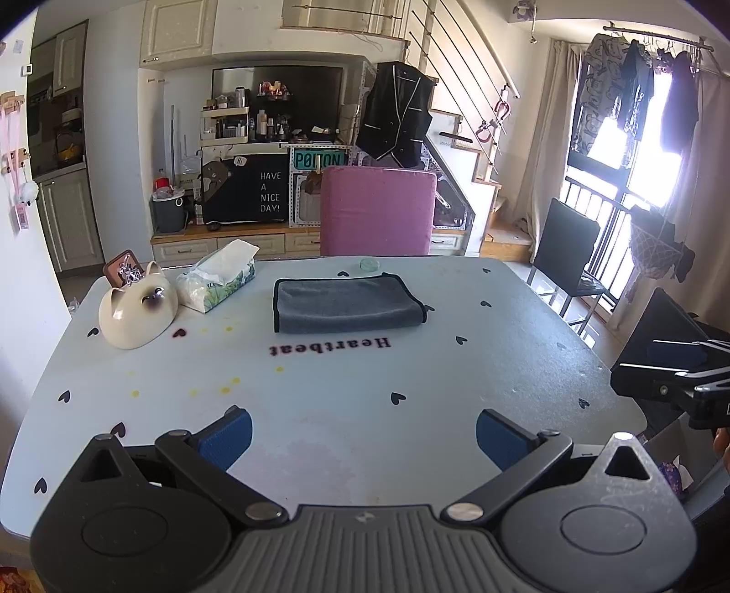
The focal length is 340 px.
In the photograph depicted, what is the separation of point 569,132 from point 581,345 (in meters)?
2.623

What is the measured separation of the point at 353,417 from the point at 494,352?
326mm

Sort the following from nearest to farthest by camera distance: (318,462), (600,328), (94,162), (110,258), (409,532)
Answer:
(409,532), (318,462), (94,162), (110,258), (600,328)

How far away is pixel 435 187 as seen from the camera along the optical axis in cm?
208.7

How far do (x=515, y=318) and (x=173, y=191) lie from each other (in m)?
2.268

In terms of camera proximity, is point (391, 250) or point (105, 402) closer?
point (105, 402)

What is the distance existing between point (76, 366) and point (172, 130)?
2.272 meters

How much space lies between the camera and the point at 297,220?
2.221 metres

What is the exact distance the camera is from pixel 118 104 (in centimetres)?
133.2

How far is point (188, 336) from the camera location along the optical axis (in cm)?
58.2

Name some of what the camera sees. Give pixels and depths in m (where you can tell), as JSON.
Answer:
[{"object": "pink chair", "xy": [376, 212], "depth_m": 2.059}, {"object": "tissue pack", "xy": [219, 283], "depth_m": 0.631}, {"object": "black chair", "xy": [570, 256], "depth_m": 1.632}, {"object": "cat-shaped ceramic bowl", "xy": [137, 310], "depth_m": 0.511}, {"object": "grey towel", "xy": [344, 306], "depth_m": 0.692}, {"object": "small glass dish", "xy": [369, 263]}]

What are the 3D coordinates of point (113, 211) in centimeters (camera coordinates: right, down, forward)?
(-172.1, -83.0, 176.8)

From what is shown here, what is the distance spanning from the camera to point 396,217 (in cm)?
212.1

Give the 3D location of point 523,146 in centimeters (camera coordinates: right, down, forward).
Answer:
(149.6, -174.5, 259.0)

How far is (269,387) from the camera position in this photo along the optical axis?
20.30 inches

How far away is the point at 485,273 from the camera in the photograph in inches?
35.86

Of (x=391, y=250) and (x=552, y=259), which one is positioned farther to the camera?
(x=391, y=250)

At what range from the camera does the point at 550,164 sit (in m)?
2.473
